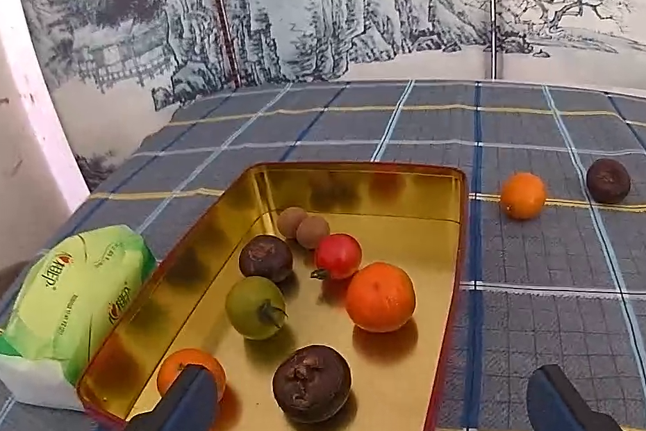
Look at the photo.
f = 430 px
**Question:** If I exchange the positions of the dark fruit located at <314, 377> and the green packet located at <71, 299>, which way does the dark fruit located at <314, 377> travel in this photo, right or left?
**Answer:** left

**Question:** Would a gripper starting at the right edge of the image have less or more risk of hitting the green packet located at <71, 299> than one at the left edge?
**Answer:** less

